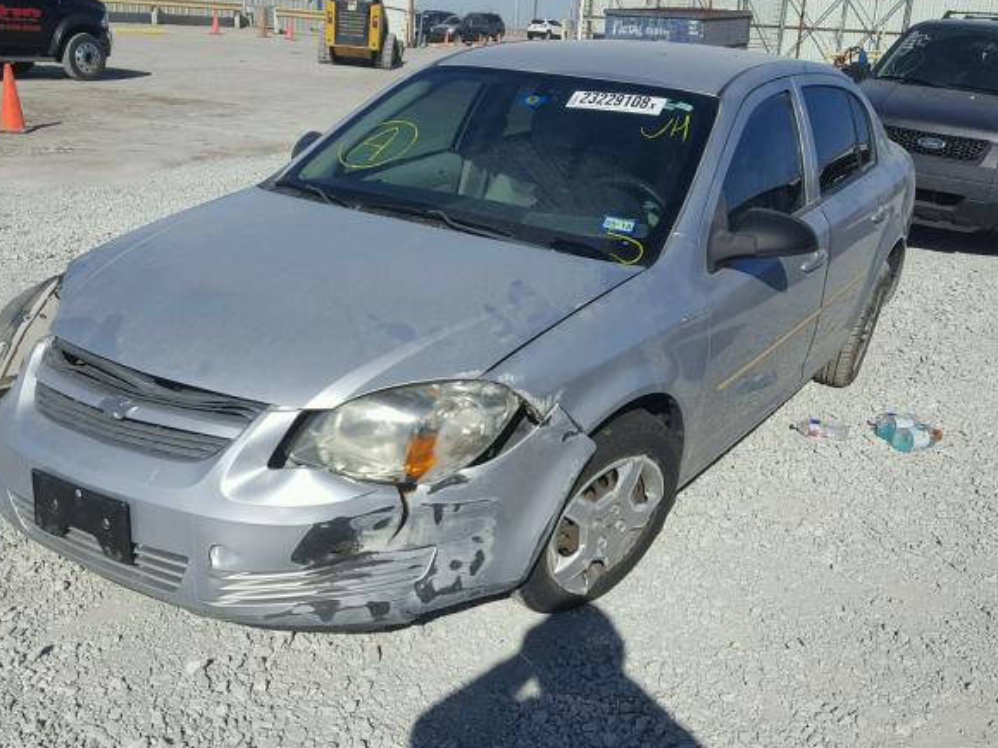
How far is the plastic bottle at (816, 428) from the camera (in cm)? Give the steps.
Edges: (790, 426), (850, 431)
True size ≈ 27.5 cm
Size in the image = sqrt((850 - 790)^2 + (431 - 426)^2) = 60 px
Focal length ≈ 1000 px
Distance = focal length * true size / size in the image = 1000 * 27.5 / 60 = 458.3 cm
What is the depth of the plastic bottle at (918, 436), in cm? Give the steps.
Edges: (888, 442), (943, 432)
True size ≈ 25.0 cm
Size in the image = sqrt((943 - 888)^2 + (442 - 432)^2) = 56 px
Distance = focal length * true size / size in the image = 1000 * 25.0 / 56 = 446.4 cm
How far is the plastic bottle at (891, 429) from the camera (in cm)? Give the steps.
Edges: (868, 423), (914, 423)
True size ≈ 21.2 cm
Size in the image = 914 - 868 = 46 px
Distance = focal length * true size / size in the image = 1000 * 21.2 / 46 = 460.9 cm
